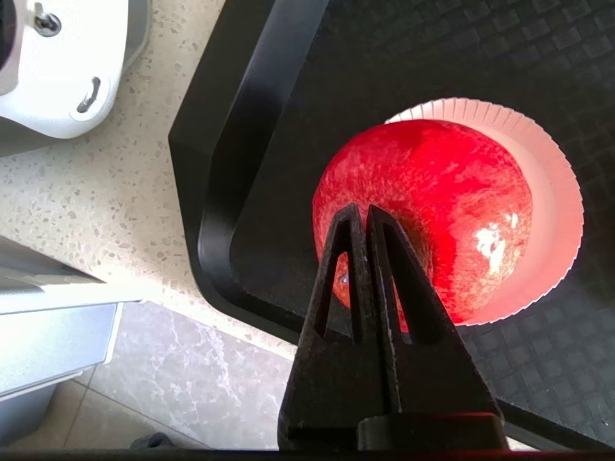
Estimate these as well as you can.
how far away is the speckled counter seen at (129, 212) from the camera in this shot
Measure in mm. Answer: About 249 millimeters
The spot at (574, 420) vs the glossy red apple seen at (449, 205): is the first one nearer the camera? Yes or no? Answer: No
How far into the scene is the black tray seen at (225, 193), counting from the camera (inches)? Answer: About 8.6 inches
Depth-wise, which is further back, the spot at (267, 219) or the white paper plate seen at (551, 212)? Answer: The spot at (267, 219)
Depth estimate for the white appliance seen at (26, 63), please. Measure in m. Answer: About 0.194 meters
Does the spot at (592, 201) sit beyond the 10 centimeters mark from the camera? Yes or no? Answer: Yes
